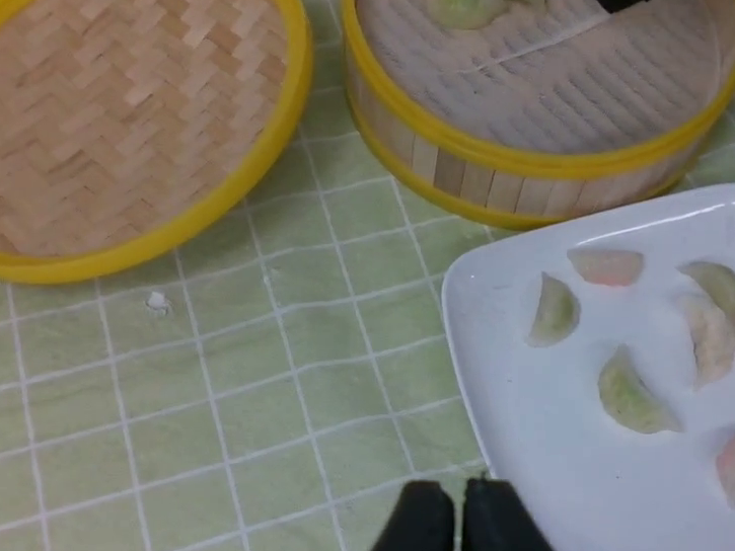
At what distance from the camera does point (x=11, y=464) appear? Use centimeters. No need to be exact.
50 cm
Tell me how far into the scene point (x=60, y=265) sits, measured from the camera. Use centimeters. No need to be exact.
50 cm
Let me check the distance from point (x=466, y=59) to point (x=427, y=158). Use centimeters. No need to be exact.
10 cm
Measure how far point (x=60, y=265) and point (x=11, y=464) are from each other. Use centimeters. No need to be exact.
11 cm
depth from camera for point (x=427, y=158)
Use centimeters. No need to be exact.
56 cm
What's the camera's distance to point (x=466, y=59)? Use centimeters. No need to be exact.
61 cm
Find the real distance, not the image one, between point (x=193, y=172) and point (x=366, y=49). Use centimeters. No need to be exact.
13 cm
